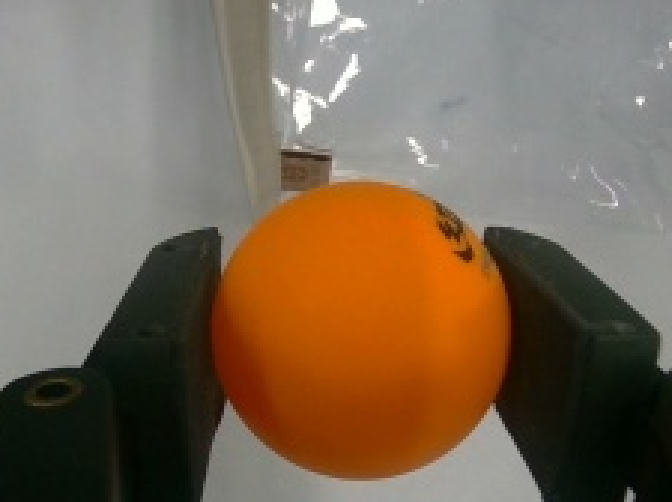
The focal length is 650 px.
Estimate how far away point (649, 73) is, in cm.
27.6
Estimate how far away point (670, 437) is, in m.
0.068
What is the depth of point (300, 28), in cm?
29.4
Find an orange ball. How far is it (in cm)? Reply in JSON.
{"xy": [359, 330], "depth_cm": 8.0}
